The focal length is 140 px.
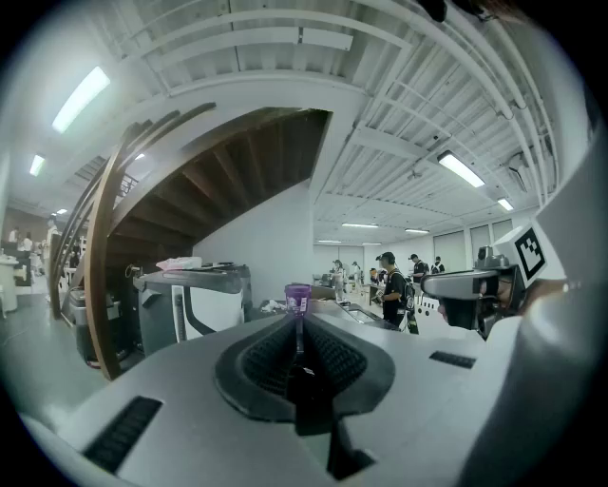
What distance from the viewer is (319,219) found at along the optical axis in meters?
4.236

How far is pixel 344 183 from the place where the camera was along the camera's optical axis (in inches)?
98.85

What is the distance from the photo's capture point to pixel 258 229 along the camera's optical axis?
196.1cm

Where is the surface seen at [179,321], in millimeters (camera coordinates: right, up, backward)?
(-662, -429, -584)

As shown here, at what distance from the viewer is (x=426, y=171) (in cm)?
174.9

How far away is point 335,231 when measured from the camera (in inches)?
173.54

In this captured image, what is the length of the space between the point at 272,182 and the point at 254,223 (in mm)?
628

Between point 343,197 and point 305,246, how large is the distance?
1677 millimetres

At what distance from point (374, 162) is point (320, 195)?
1.099m

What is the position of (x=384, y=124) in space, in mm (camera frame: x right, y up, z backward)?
(921, 1312, -1163)

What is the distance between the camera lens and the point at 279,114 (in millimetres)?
880

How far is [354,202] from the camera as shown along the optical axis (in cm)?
315.8

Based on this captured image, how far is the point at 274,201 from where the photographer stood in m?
2.049

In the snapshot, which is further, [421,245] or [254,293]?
[421,245]

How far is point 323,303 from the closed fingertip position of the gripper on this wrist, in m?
1.041

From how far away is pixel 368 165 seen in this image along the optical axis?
1.904 m

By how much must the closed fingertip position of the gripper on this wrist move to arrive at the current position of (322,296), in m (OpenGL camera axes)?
(0.247, -0.551, -1.463)

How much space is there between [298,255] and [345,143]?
4.925 ft

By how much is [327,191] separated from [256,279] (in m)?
2.189

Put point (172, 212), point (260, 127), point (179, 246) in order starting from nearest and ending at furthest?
point (260, 127)
point (172, 212)
point (179, 246)

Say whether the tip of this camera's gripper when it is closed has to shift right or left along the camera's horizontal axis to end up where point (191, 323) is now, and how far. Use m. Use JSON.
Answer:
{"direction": "left", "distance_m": 0.602}

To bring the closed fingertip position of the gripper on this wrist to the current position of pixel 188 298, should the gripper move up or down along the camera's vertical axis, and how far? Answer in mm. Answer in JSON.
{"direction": "down", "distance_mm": 243}

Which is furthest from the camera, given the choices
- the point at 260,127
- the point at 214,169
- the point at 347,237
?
the point at 347,237

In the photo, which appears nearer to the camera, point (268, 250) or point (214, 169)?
point (214, 169)

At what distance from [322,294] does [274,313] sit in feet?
2.919

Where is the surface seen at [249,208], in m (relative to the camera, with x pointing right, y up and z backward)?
(-0.737, 0.506, -1.981)

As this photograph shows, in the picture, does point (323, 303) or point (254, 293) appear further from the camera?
point (254, 293)
